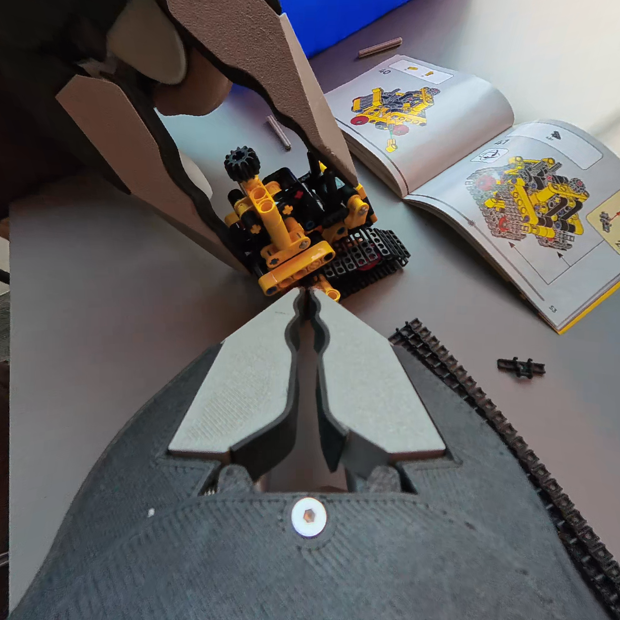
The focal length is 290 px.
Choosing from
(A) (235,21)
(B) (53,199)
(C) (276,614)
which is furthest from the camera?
(B) (53,199)

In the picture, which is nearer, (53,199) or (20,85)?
(20,85)

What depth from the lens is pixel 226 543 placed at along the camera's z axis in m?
0.045

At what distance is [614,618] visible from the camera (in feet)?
0.352

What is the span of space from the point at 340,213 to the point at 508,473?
11.6cm

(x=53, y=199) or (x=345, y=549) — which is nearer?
(x=345, y=549)

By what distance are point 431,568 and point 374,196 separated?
0.650 feet

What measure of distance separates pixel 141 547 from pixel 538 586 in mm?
60

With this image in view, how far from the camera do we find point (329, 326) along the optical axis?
105mm

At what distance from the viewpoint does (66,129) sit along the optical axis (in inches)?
4.75

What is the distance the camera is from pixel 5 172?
0.216 metres

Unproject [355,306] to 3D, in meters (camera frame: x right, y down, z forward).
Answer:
(0.027, -0.002, 0.171)

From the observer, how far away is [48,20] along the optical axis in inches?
4.09

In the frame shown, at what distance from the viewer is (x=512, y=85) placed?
0.227m

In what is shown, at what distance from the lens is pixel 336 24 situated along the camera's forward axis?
10.03 inches

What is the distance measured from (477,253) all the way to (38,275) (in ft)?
0.964

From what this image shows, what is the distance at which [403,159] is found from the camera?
0.193 metres

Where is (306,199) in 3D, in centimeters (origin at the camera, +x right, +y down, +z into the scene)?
(-0.2, -5.1, 13.5)

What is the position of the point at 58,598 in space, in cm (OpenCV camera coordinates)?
(-3.8, 4.4, 4.2)

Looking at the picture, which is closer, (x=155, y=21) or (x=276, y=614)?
(x=276, y=614)

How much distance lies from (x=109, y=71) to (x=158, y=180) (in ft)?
0.169

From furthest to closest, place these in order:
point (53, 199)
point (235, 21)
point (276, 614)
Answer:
point (53, 199) → point (235, 21) → point (276, 614)

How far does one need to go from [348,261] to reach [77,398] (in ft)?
0.571
